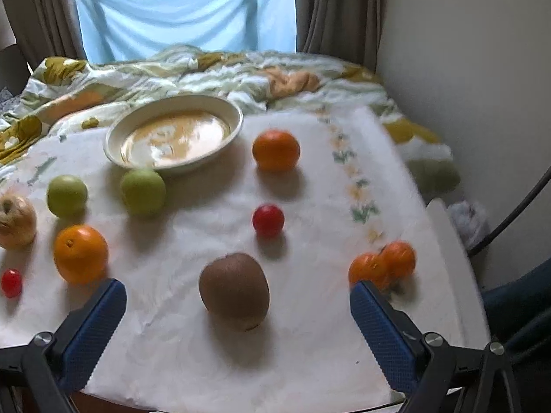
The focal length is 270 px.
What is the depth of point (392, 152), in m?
0.32
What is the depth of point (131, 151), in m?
0.36
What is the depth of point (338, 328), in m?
0.19
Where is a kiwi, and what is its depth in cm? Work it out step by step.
Location: (234, 290)
Edge pixels: (204, 305), (267, 282)
Apparent span = sqrt((267 - 204)^2 + (305 - 282)^2) = 67 px
Physical span ≈ 5.1 cm
Depth = focal length * physical span / apparent span = 270 * 5.1 / 67 = 20.6 cm
